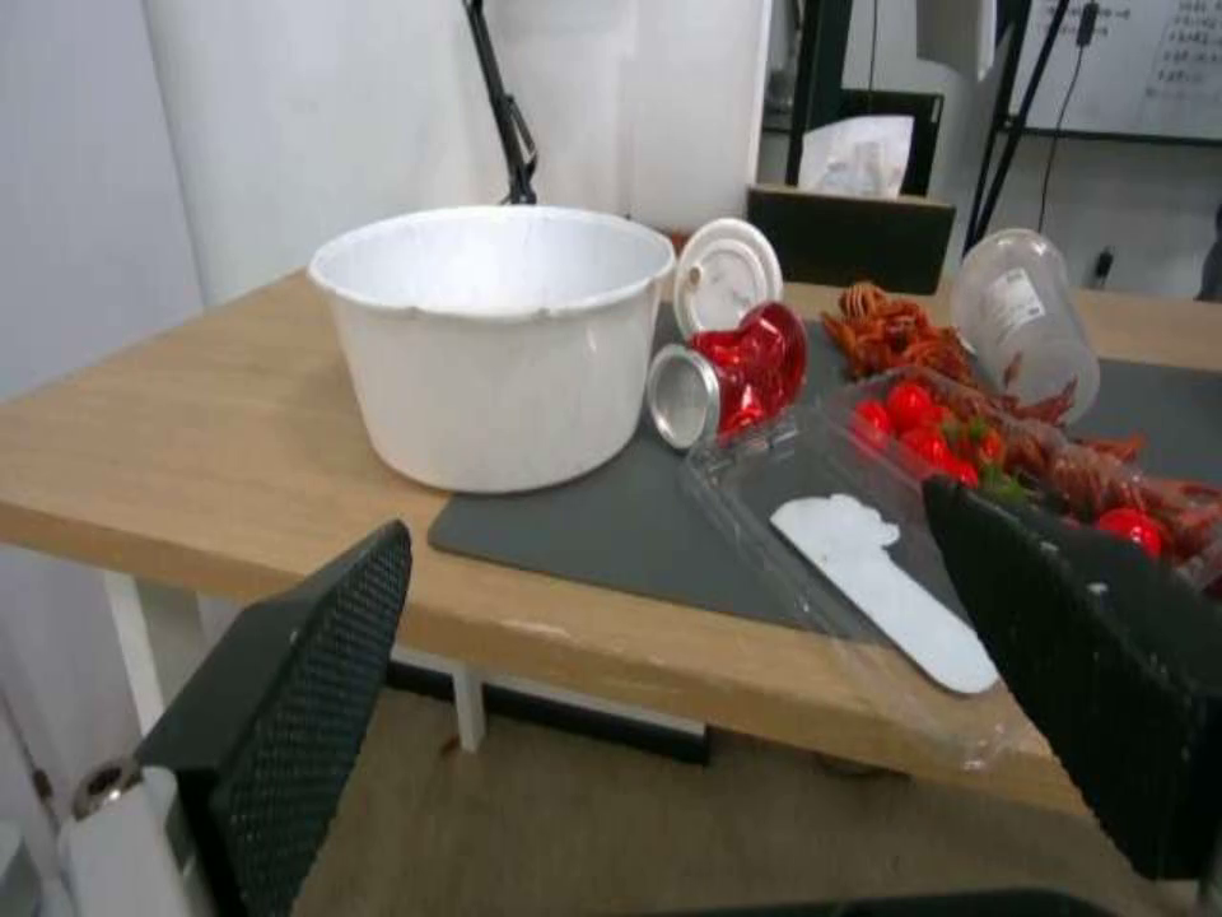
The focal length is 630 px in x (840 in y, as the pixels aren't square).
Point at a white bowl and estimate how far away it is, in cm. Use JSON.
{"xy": [494, 326], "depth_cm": 30.7}
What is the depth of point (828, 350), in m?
0.560
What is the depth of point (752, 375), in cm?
42.2
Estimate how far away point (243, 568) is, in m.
0.325
